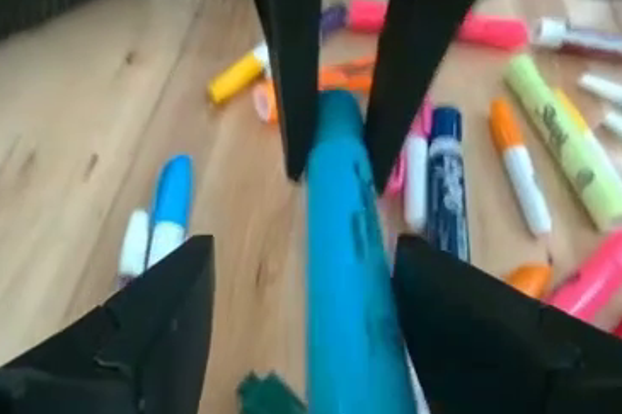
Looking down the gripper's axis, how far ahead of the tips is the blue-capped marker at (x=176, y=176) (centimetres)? 12.6
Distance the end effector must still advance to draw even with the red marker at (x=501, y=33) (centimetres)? 26.5
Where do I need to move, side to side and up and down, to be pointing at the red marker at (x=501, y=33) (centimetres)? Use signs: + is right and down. [14.6, -1.6]
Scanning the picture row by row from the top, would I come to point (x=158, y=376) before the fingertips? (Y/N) N
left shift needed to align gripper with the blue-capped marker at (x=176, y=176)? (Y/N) Y
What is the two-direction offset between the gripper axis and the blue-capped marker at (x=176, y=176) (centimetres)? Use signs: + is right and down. [-4.6, 3.0]
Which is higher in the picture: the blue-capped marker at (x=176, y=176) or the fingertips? the blue-capped marker at (x=176, y=176)
